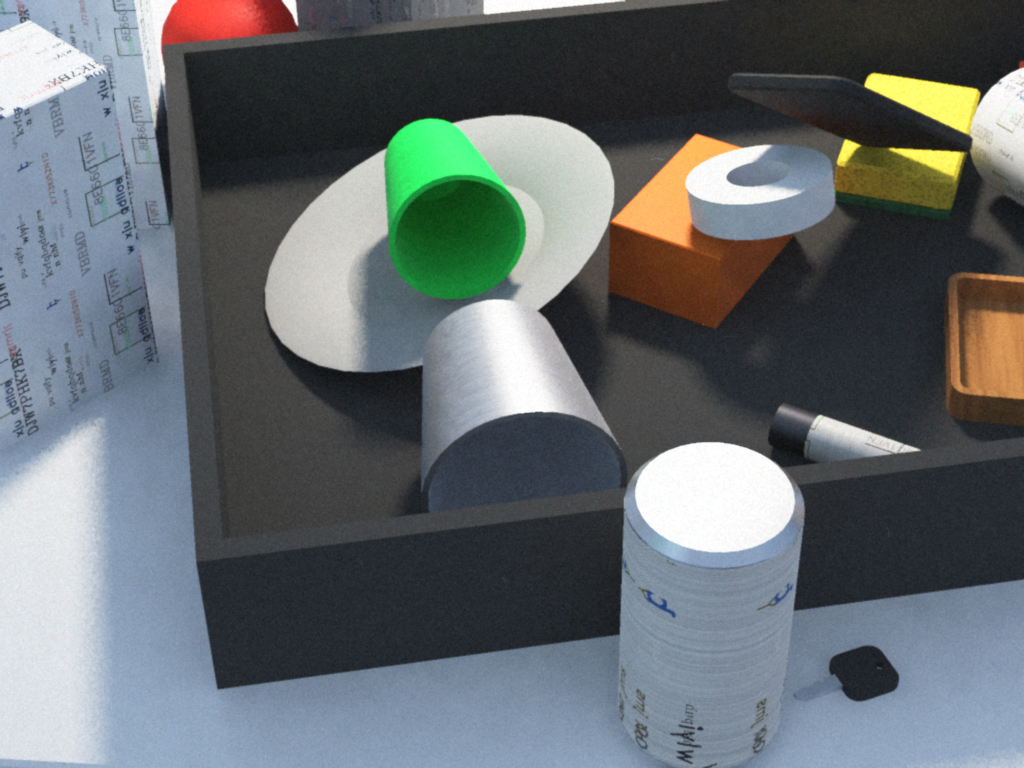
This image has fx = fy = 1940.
### How much distance separates the camera from the spot at pixel (531, 18)?
A: 631 mm
B: 1830 mm
C: 1074 mm
D: 370 mm
C

### Would you say the box at pixel (678, 251) sits under 2000 mm away from the camera?
A: Yes
B: No
A

### What distance separates the can at pixel (707, 603) from the camera?
A: 218 mm
B: 702 mm
C: 322 mm
D: 476 mm
B

### Which of the spot at pixel (1021, 455) and the sponge at pixel (908, 169) is at the greater distance from the camera?
A: the sponge at pixel (908, 169)
B: the spot at pixel (1021, 455)
A

### Find the distance between the spot at pixel (80, 442) and the can at pixel (707, 603).
A: 357 mm
B: 657 mm
A

### From the camera's point of view, is the spot at pixel (228, 665) or the spot at pixel (724, 327) farther away?
A: the spot at pixel (228, 665)
B: the spot at pixel (724, 327)
B

### Find the distance between the spot at pixel (660, 486) and the camera.
A: 717 mm
B: 1546 mm
A

